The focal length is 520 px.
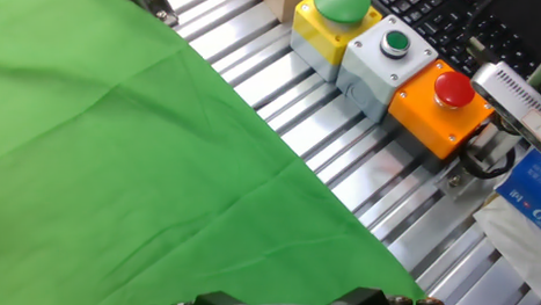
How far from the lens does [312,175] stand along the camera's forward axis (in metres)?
0.53

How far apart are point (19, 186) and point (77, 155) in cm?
5.7

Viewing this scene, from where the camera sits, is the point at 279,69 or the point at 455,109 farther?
the point at 279,69

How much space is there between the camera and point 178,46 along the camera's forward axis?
588 mm

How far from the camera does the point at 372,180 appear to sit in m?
0.54

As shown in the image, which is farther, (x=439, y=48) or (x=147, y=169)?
(x=439, y=48)

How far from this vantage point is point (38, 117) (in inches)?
21.46

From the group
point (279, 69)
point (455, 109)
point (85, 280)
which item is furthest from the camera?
point (279, 69)

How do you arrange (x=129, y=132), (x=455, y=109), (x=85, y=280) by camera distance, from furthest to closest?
(x=129, y=132), (x=455, y=109), (x=85, y=280)

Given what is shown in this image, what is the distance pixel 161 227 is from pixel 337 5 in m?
0.28

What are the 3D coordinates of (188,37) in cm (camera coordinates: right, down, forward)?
(-9.5, -13.3, 61.2)

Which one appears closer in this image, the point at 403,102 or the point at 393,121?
the point at 403,102

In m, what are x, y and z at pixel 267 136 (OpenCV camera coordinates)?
(-0.004, -0.017, 0.548)

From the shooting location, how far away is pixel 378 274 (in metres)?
0.49

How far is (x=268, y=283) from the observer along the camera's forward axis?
0.48m

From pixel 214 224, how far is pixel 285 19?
0.27m

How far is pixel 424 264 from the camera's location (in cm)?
50.4

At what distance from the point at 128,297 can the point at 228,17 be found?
0.34 m

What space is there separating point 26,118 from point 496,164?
476 mm

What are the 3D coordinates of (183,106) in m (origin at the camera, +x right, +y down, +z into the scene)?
(-0.092, -0.049, 0.560)

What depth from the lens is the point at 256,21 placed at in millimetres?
632

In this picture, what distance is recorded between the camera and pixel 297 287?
18.94 inches

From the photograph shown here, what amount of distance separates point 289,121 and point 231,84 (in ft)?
0.26
